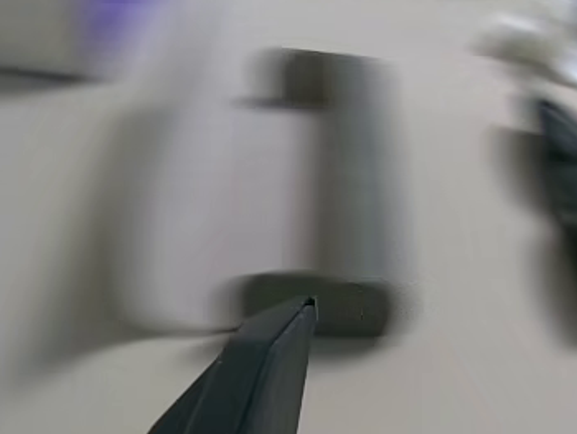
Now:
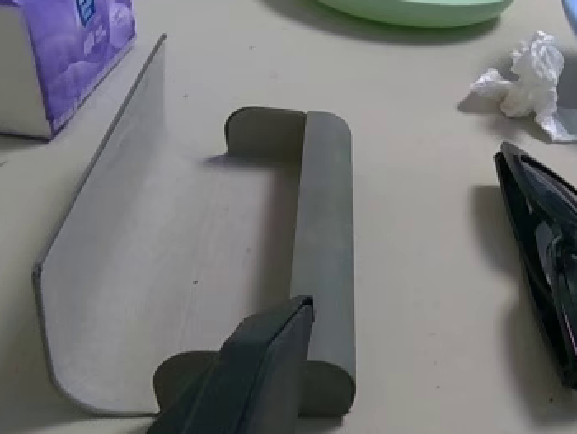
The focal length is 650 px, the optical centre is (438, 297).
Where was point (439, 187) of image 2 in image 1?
[465, 128]
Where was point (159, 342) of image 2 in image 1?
[213, 267]
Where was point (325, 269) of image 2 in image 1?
[368, 201]
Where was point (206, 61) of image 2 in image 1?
[233, 5]
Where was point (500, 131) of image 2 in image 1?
[521, 74]
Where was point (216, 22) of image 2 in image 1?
out of view
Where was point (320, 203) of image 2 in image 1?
[358, 140]
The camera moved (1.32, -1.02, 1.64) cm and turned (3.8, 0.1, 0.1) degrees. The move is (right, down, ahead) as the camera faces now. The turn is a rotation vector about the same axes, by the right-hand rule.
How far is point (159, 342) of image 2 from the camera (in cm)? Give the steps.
Match in image 1: (213, 267)
Lens distortion: small
Corrected for the turn = (213, 267) rotated by (-3.8, -0.1, -0.1) degrees = (212, 311)
Parallax in x = 212 - 159 = 53 px
Pixels from centre = 212 - 438 = -226 px
Depth = (focal length × move right - pixels from centre × move ahead) / parallax = (650 × 1.32 - (-226) × 1.64) / 53 = (858 - (-370.64)) / 53 = 1228.64 / 53 = 23.2 cm
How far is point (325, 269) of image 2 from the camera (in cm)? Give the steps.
Match in image 1: (368, 201)
Lens distortion: small
Corrected for the turn = (368, 201) rotated by (-3.8, -0.1, -0.1) degrees = (367, 245)
Parallax in x = 367 - 325 = 42 px
Pixels from centre = 367 - 438 = -71 px
Depth = (focal length × move right - pixels from centre × move ahead) / parallax = (650 × 1.32 - (-71) × 1.64) / 42 = (858 - (-116.44)) / 42 = 974.44 / 42 = 23.2 cm
